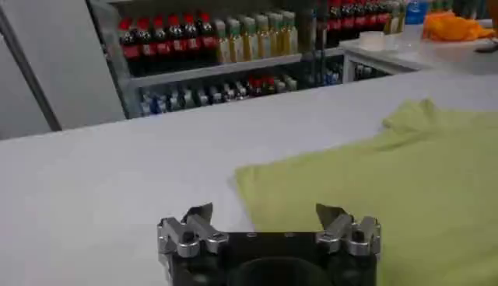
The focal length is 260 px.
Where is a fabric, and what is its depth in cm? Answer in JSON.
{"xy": [447, 27], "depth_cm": 102.2}
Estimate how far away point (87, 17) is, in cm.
153.1
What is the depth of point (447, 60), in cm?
82.3
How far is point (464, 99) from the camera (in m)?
0.54
